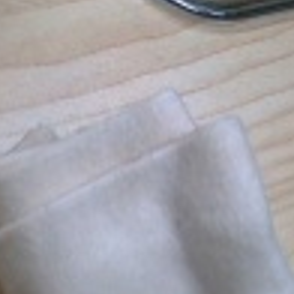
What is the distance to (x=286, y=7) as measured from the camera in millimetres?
235

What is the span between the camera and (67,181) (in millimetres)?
135

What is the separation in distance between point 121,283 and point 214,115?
0.262ft

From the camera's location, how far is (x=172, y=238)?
0.437 ft

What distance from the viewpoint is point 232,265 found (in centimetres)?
12.8

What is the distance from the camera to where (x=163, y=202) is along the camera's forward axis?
134 millimetres

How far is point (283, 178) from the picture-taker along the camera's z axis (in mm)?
193

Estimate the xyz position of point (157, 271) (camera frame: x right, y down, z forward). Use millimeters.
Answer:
(2, 25, 131)

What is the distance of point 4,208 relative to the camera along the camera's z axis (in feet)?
0.439

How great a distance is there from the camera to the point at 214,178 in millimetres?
129

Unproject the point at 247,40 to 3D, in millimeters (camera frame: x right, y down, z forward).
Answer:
(32, -34, 220)

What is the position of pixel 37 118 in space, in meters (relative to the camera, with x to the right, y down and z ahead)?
(-0.029, -0.007, 0.171)

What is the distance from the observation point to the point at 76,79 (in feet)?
0.601

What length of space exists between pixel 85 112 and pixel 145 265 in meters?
0.060
